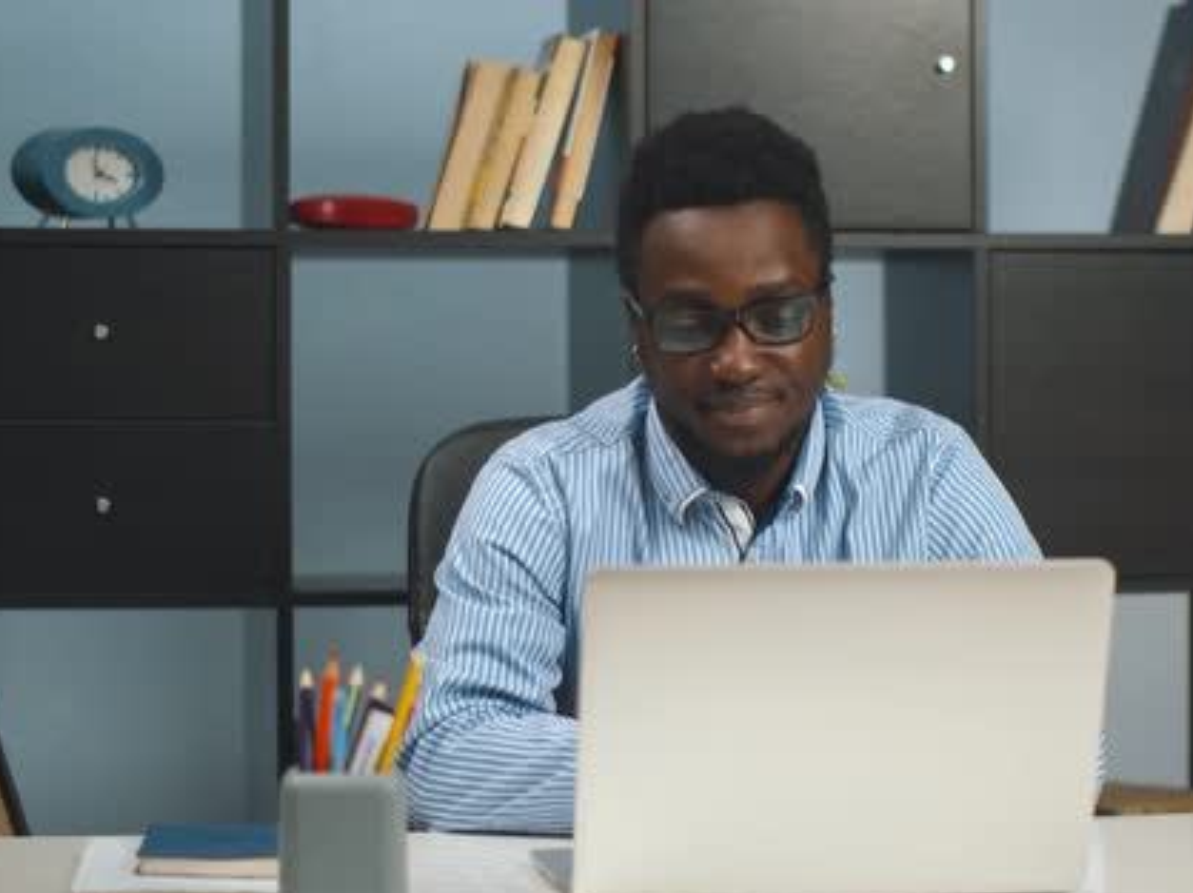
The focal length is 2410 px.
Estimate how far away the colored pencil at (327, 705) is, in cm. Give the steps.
Edge pixels: (332, 652), (319, 772)
Real size across the view ~ 6.9 cm
Size in pixels = sqrt((332 - 319)**2 + (772 - 652)**2) = 121 px
Distance from the camera = focal length * real size / size in pixels = 2410 * 6.9 / 121 = 137.4 cm
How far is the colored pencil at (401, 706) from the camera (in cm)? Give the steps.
Edge pixels: (422, 653), (384, 774)
Real size across the view ~ 7.3 cm
Size in pixels = sqrt((422 - 384)**2 + (774 - 653)**2) = 127 px
Distance from the camera = focal length * real size / size in pixels = 2410 * 7.3 / 127 = 138.5 cm
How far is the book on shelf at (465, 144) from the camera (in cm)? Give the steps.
Edge pixels: (490, 59), (436, 230)
Real size across the view ~ 23.5 cm
Size in pixels = sqrt((490 - 436)**2 + (230 - 59)**2) = 179 px
Distance from the camera = focal length * real size / size in pixels = 2410 * 23.5 / 179 = 316.4 cm
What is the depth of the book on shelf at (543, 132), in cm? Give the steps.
Edge pixels: (573, 37), (514, 227)
Real size across the view ~ 26.0 cm
Size in pixels = sqrt((573 - 514)**2 + (227 - 37)**2) = 199 px
Distance from the camera = focal length * real size / size in pixels = 2410 * 26.0 / 199 = 314.9 cm
